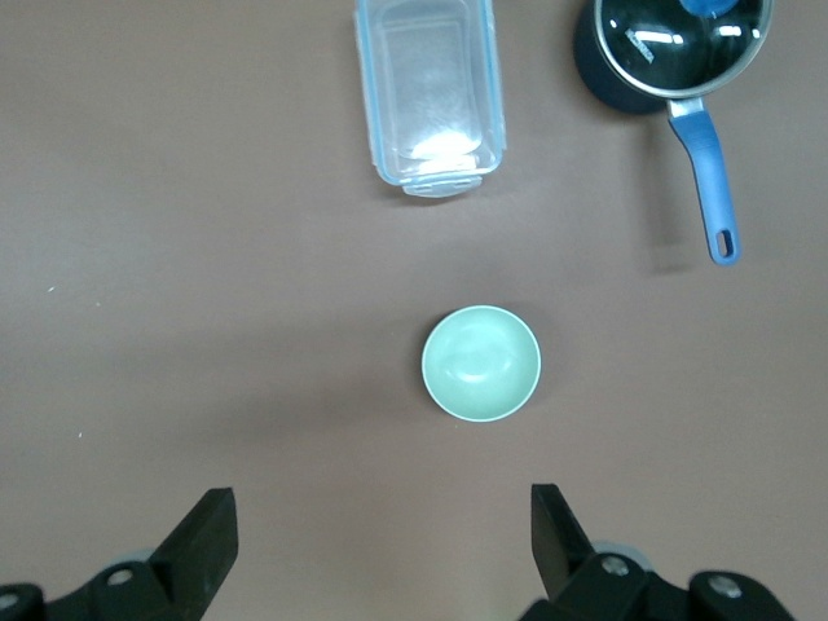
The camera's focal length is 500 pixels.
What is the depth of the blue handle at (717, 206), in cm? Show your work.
Physical size ~ 16.2 cm
Edge pixels: (689, 114), (734, 262)
Apparent size = sqrt((734 - 689)**2 + (262 - 114)**2) = 155 px
Distance from the camera = focal length * physical size / apparent size = 500 * 16.2 / 155 = 52.3 cm
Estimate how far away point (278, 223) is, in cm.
60.3
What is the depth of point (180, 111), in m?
0.585
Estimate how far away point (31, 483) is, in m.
0.650
